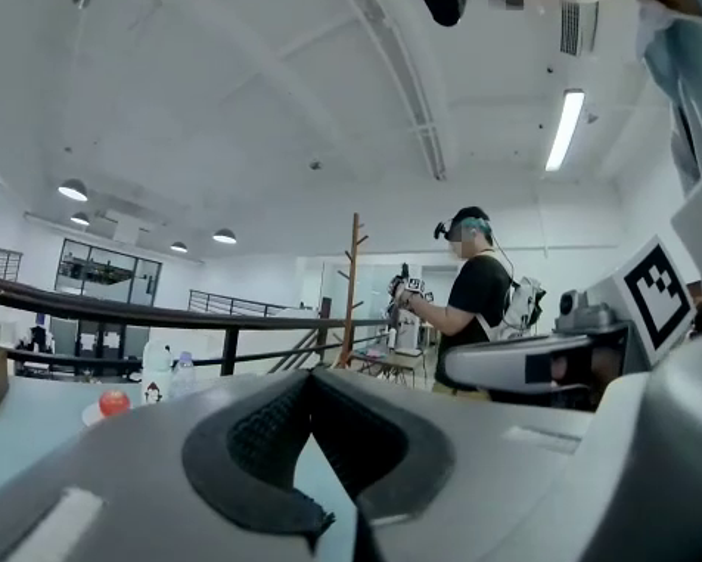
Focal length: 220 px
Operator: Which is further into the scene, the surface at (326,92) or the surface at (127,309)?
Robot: surface at (326,92)
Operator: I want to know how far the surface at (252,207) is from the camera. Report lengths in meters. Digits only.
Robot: 4.94
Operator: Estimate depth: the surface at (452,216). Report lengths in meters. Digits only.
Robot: 3.53
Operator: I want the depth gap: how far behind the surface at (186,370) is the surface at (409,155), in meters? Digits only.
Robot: 2.77
